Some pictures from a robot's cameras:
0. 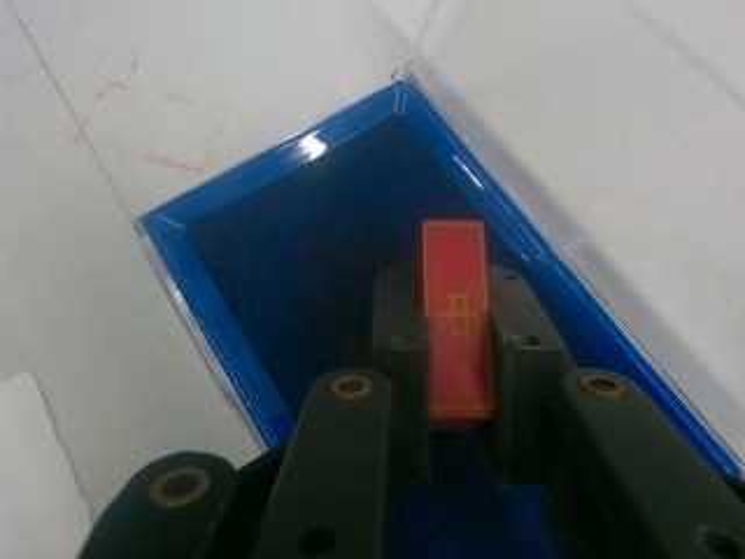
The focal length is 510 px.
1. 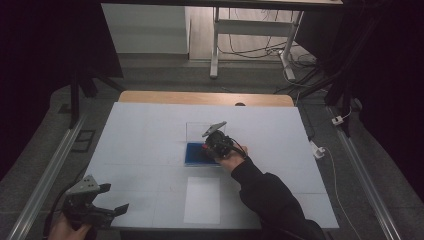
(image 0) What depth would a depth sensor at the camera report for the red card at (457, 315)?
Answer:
It's about 88 mm away.
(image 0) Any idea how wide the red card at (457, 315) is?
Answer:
I'd put it at 11 mm.
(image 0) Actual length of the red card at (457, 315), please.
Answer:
I make the red card at (457, 315) about 37 mm.
